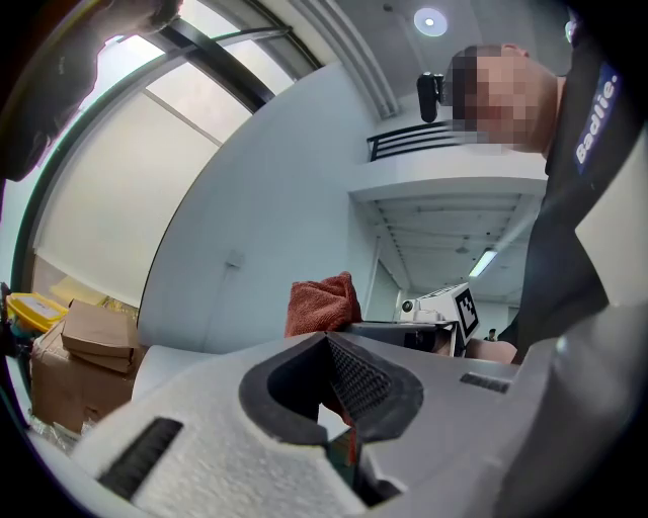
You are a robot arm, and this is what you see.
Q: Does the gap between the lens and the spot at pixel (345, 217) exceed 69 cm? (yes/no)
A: yes
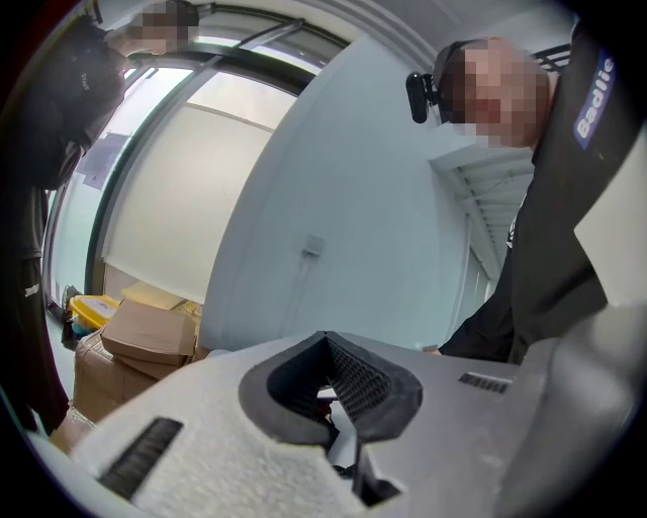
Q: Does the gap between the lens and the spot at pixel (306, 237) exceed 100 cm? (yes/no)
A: no
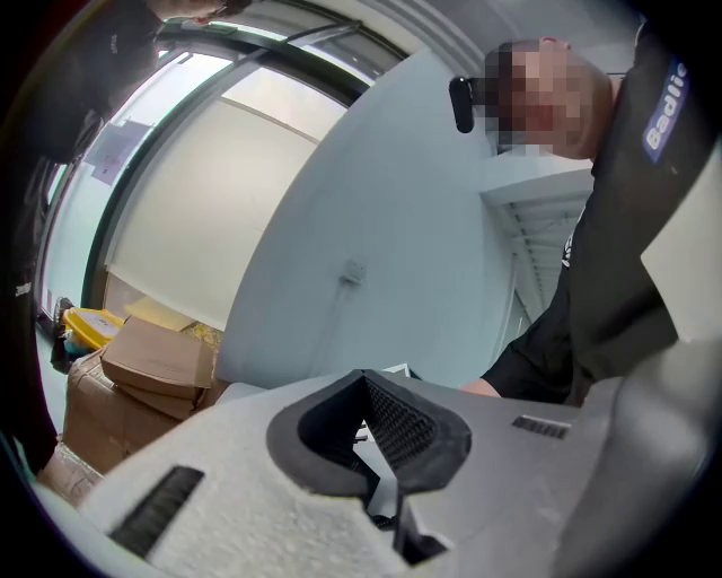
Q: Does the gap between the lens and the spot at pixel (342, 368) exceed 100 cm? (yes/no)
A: no
